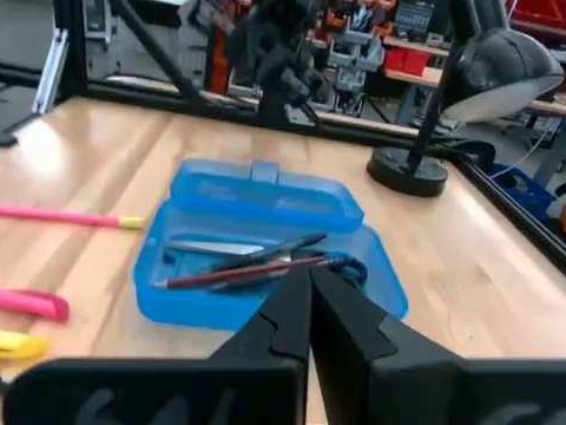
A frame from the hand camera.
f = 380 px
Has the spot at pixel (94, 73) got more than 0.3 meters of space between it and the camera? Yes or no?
Yes.

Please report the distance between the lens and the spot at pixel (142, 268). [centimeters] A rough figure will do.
29 centimeters.

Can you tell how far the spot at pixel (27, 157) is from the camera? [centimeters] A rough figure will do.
45 centimeters.

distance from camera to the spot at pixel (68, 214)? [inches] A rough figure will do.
14 inches.

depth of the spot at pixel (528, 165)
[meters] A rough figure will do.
3.31 meters.

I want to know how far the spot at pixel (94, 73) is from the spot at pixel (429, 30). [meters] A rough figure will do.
3.70 meters.

